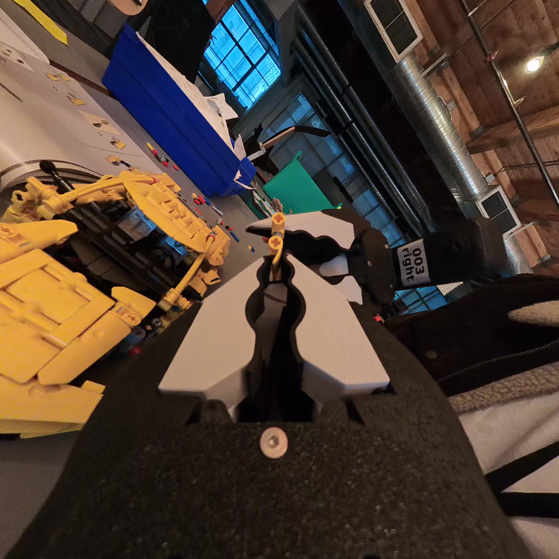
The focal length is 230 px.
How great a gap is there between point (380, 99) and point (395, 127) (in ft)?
1.94

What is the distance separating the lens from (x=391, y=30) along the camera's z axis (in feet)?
8.46

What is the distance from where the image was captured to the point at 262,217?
2.813 ft

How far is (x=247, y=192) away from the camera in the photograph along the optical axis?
911mm

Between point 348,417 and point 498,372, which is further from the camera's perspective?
point 498,372

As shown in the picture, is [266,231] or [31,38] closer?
[266,231]

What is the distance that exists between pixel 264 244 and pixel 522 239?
521.3cm

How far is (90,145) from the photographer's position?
0.876 ft

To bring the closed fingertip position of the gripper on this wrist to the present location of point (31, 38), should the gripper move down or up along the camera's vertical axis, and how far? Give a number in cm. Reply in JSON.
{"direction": "up", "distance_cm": 31.2}

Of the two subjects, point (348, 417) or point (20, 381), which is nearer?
point (348, 417)

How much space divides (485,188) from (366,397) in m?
4.37

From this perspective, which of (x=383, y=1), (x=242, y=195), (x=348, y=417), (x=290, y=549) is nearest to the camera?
(x=290, y=549)

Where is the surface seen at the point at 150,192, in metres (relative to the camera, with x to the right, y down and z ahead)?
(-0.095, -0.064, 0.173)

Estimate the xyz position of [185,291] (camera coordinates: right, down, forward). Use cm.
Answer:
(-6.9, 0.8, 17.2)

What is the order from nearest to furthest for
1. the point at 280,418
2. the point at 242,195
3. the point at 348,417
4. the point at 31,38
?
the point at 348,417 → the point at 280,418 → the point at 31,38 → the point at 242,195

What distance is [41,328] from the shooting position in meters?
0.10

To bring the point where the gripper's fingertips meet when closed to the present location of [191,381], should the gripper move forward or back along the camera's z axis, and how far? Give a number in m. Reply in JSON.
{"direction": "back", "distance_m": 0.087}

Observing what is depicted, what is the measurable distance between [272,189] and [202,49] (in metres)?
0.81

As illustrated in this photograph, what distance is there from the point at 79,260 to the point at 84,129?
25.1 centimetres

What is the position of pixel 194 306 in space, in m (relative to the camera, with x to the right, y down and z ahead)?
(-0.034, 0.011, 0.093)

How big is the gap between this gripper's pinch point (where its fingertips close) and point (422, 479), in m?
0.12

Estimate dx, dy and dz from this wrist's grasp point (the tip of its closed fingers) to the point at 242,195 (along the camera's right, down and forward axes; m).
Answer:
(-0.126, -0.271, 0.641)

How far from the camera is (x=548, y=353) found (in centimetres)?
25.7

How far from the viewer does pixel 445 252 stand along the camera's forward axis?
188 mm

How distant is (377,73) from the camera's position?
13.720 feet

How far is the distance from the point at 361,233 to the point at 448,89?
4684 mm

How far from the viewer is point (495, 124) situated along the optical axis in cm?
322.0
